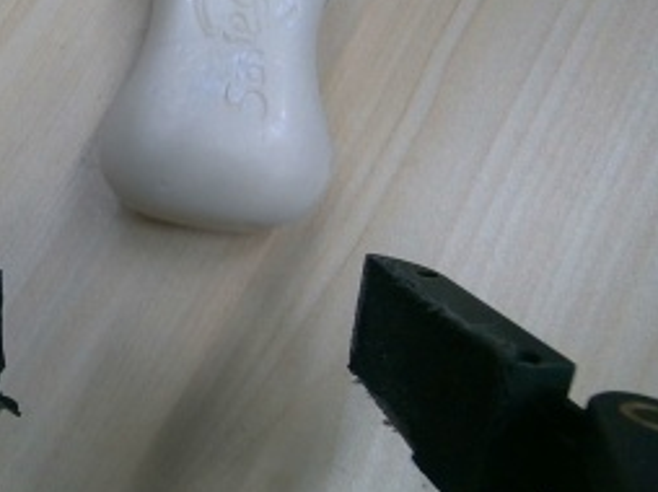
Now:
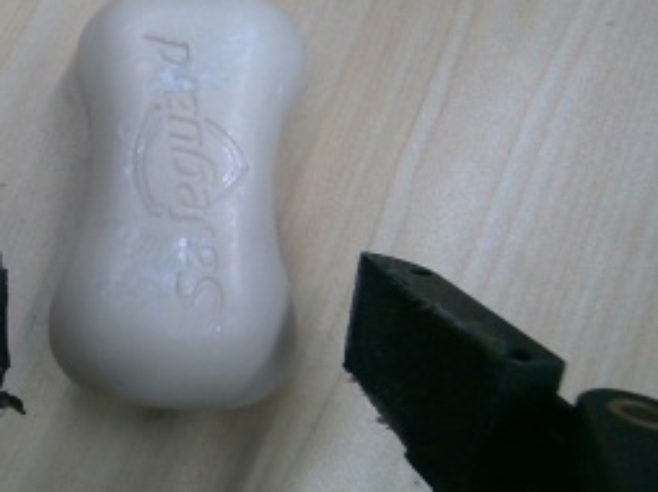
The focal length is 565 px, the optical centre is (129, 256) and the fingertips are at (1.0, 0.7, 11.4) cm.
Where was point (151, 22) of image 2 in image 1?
out of view
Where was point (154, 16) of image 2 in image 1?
out of view
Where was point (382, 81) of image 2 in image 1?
out of view
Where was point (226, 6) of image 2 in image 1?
out of view
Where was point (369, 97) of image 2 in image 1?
[405, 1]
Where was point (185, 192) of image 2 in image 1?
[239, 20]
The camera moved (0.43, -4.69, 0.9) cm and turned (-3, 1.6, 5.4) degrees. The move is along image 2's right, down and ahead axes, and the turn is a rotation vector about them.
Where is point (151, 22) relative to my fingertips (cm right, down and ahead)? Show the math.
Same point in image 1: out of view, so can't triangulate
Depth by eye ≈ 11.9 cm
Right of the camera = (x − centre x) × depth ÷ focal length = (151 − 129) × 11.9 ÷ 565 = 0.5 cm
Down from the camera = (y − centre y) × depth ÷ focal length = (22 − 256) × 11.9 ÷ 565 = -4.9 cm
From the fingertips = (right, down, depth) − fingertips = (0.5, -4.9, 11.9) − (1.0, 0.7, 11.4) = (-0.5, -5.6, 0.5) cm
Would closing now pinch that exact spot? no
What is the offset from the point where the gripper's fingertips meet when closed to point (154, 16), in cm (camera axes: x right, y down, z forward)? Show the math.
Same point in image 1: out of view, so can't triangulate
Depth by eye ≈ 11.9 cm
Right of the camera = (x − centre x) × depth ÷ focal length = (154 − 129) × 11.9 ÷ 565 = 0.5 cm
Down from the camera = (y − centre y) × depth ÷ focal length = (16 − 256) × 11.9 ÷ 565 = -5.1 cm
From the fingertips = (right, down, depth) − fingertips = (0.5, -5.1, 11.9) − (1.0, 0.7, 11.4) = (-0.5, -5.8, 0.5) cm
Would closing now pinch that exact spot? no
